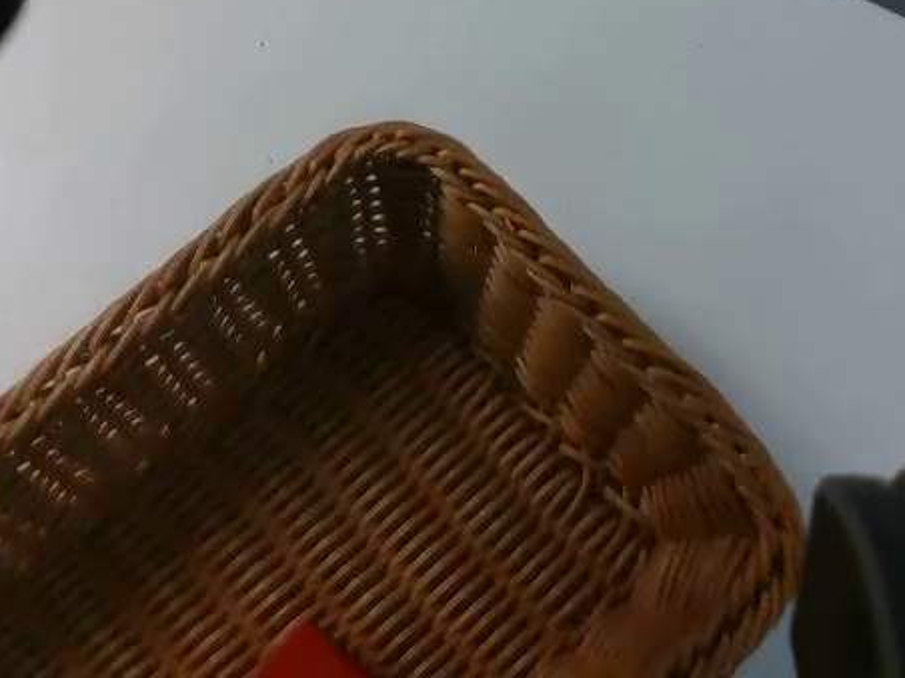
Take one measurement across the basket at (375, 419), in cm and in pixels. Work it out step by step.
Physical size ≈ 15.1 cm
Opposite edges: (295, 163), (295, 621)
Apparent size = 621 - 163 = 458 px
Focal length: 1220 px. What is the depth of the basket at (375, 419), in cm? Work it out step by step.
Distance = focal length * physical size / apparent size = 1220 * 15.1 / 458 = 40.2 cm
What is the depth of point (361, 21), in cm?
48.5
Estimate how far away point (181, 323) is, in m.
0.389
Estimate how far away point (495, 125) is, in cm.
46.6
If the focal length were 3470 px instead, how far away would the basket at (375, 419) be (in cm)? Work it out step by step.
Distance = focal length * physical size / apparent size = 3470 * 15.1 / 458 = 114.4 cm
